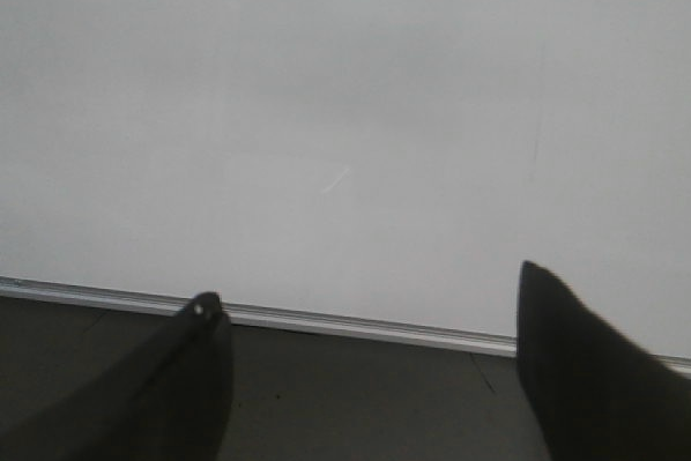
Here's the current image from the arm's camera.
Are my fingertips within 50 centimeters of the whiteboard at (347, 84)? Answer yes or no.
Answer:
Yes.
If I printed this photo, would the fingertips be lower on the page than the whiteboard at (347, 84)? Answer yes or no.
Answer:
Yes.
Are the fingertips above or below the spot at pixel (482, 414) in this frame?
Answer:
Above.
